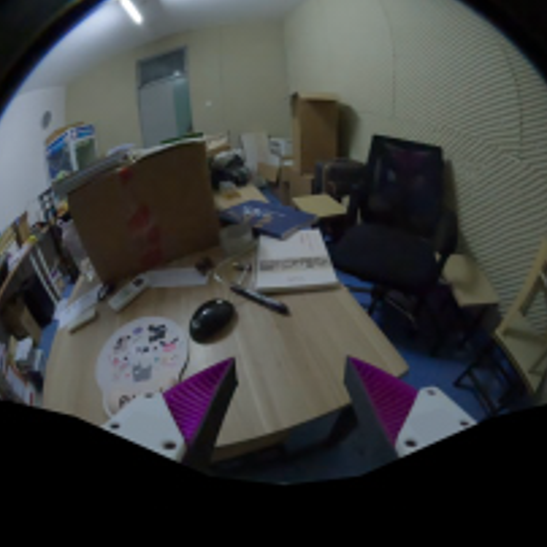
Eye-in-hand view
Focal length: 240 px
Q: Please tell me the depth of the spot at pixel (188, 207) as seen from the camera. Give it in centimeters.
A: 59.9 cm
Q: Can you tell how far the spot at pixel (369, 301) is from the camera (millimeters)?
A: 1352 mm
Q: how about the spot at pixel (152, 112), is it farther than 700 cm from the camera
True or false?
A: false
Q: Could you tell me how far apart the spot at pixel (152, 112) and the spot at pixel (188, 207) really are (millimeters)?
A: 3717 mm
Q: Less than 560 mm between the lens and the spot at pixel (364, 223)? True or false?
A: false
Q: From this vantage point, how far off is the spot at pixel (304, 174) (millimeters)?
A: 2166 mm
